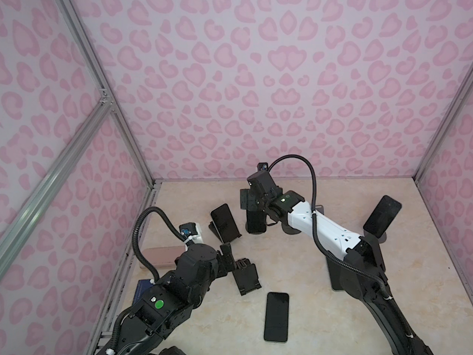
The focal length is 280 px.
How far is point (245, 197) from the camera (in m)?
0.882
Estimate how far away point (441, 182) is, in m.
1.121
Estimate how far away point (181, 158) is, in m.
1.173
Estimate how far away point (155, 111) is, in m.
1.004
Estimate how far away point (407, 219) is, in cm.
109.8
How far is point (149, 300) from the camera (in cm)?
49.6
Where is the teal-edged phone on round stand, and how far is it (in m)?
(276, 317), 0.849 m
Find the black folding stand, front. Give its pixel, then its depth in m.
(246, 284), 0.895 m
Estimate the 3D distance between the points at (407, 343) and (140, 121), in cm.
108.0
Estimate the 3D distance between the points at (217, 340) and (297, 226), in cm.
42.6
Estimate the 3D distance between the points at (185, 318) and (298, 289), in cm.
46.9
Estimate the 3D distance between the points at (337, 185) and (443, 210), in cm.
42.2
